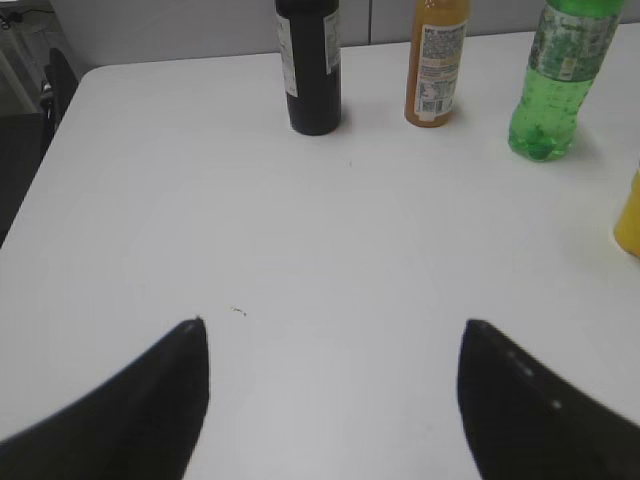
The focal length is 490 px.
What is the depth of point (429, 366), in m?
0.347
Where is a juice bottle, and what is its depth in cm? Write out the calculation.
Pixel: (441, 19)
Edge pixels: (410, 59), (458, 65)
Size in the image = sqrt((458 - 410)^2 + (65 - 59)^2) = 48 px
True size ≈ 4.8 cm
Distance = focal length * true size / size in the image = 490 * 4.8 / 48 = 49.0 cm
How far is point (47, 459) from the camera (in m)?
0.065
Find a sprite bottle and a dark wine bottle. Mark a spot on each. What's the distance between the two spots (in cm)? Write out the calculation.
Sprite bottle: pixel (576, 29), depth ≈ 38.1 cm
Dark wine bottle: pixel (307, 22), depth ≈ 44.9 cm
Difference across the image ≈ 21.2 cm
Depth difference = 44.9 - 38.1 = 6.8 cm
Distance = sqrt(difference across the image^2 + depth difference^2) = sqrt(21.2^2 + 6.8^2) = 22.3 cm
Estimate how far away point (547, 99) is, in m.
0.439
